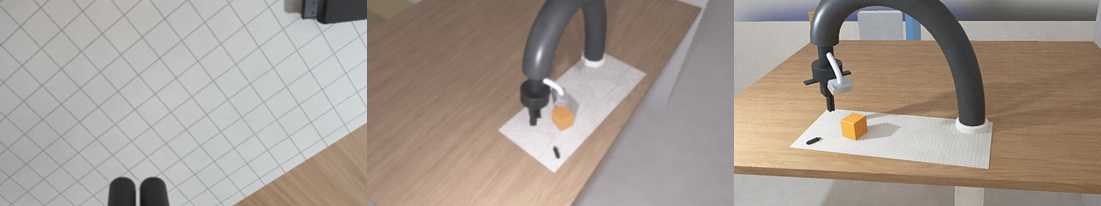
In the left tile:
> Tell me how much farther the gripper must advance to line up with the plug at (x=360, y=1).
I'd say 35 millimeters.
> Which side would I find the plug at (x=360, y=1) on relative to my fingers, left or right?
For the plug at (x=360, y=1), it's right.
